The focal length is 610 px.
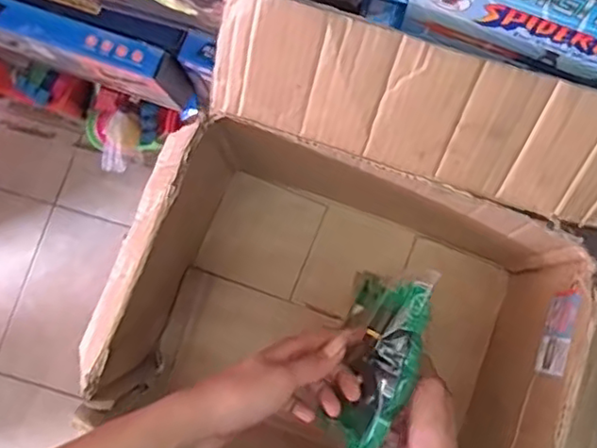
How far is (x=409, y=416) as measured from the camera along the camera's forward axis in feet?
1.852

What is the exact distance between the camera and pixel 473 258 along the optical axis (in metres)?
0.816

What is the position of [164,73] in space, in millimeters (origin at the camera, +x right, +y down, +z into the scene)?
(-173, -202, 802)

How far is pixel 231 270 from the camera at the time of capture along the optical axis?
32.08 inches

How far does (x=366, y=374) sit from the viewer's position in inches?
23.11

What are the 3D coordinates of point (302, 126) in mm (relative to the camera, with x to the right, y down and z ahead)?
(5, -94, 573)

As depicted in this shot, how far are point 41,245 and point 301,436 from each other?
0.993m

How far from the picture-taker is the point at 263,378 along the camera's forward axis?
20.01 inches

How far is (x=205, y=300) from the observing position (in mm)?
809

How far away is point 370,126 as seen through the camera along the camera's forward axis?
0.547 meters

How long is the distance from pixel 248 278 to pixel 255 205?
96 mm

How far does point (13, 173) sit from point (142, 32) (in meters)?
0.841

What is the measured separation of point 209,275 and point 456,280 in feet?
1.066

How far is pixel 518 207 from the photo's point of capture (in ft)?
1.880

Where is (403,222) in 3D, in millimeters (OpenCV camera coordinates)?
(139, -6, 797)

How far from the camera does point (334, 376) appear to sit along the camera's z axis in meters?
0.584
